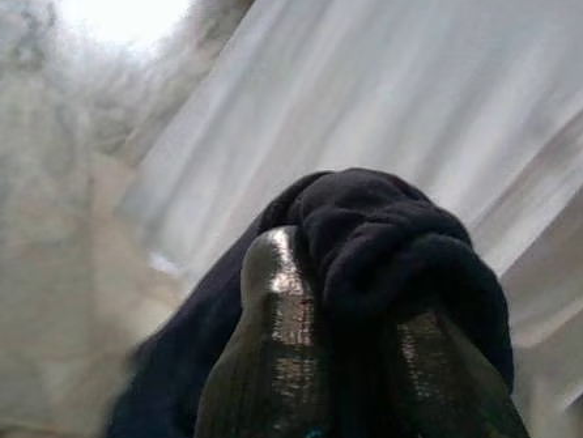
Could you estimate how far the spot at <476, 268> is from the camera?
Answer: roughly 74 mm
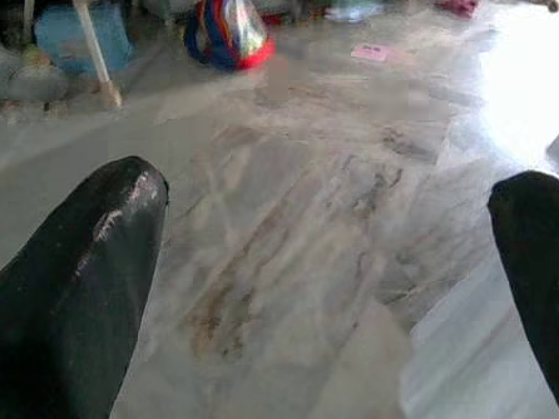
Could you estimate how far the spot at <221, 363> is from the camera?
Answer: roughly 910 mm
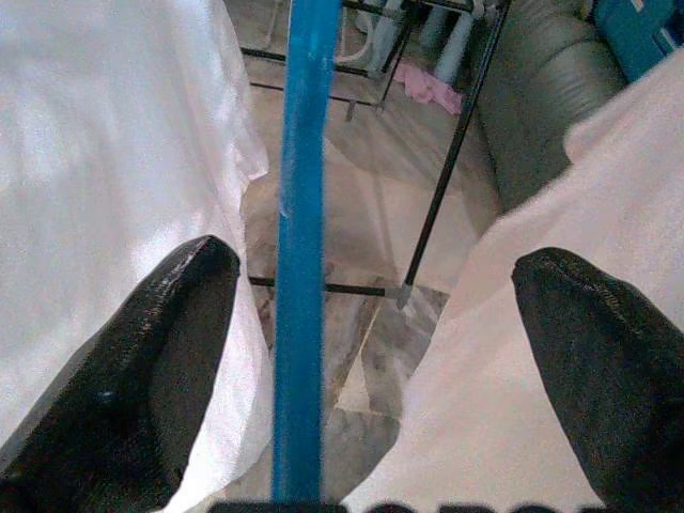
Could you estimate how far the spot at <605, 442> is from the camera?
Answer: roughly 71 mm
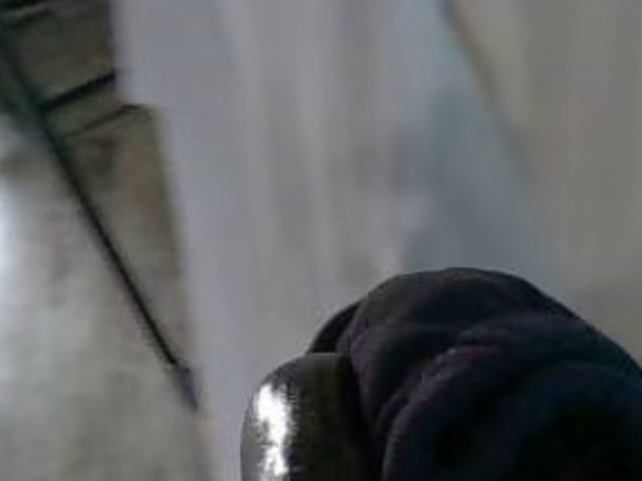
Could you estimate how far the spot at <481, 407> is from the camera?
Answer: roughly 67 mm
